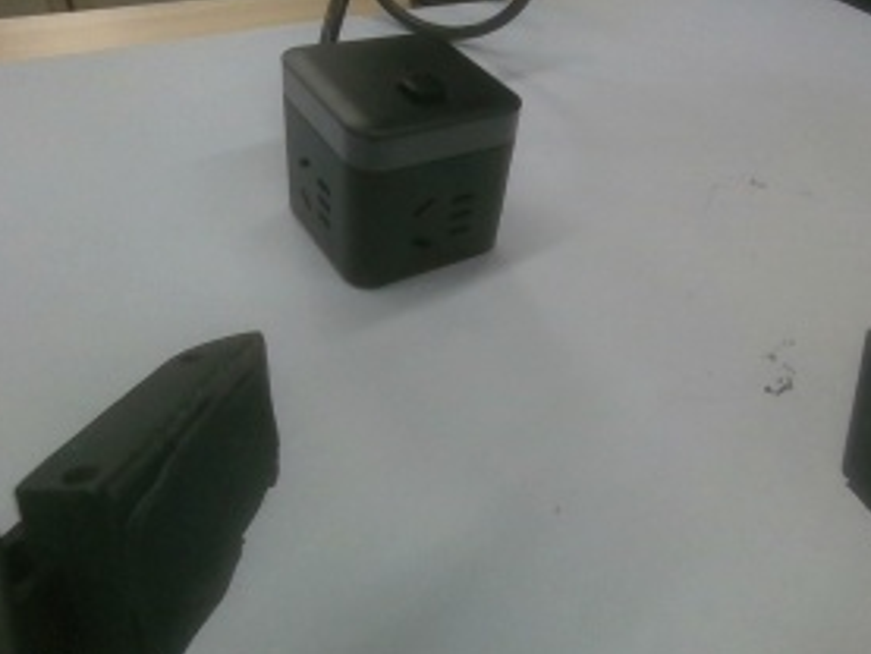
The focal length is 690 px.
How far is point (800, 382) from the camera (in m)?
0.224
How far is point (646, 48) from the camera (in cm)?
41.2
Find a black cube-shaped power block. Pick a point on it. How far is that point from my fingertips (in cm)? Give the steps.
Where the fingertips would meet: at (552, 366), depth ~ 11.4 cm
Black cube-shaped power block: at (397, 111), depth ~ 19.4 cm
Forward = object depth - fingertip depth = 19.4 - 11.4 = 8.0 cm
Right of the fingertips ~ -3.7 cm
Down from the fingertips ~ -6.7 cm
Distance = sqrt(forward**2 + right**2 + down**2) = sqrt(8.0**2 + (-3.7)**2 + (-6.7)**2) = 11.1 cm
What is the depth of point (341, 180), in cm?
19.9
